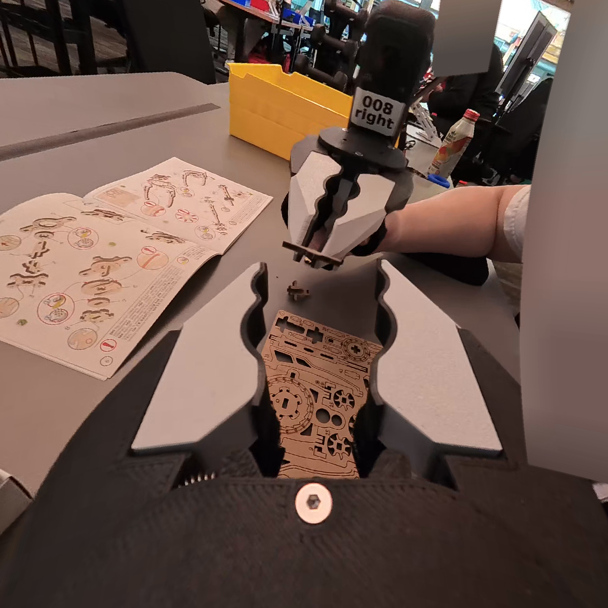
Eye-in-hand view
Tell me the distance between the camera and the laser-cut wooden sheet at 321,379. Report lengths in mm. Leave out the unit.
232
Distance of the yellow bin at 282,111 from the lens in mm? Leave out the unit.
474
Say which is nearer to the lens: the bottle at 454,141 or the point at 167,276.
point at 167,276
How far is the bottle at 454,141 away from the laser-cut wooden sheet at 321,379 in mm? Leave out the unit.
855
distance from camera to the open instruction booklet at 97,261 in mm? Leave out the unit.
236
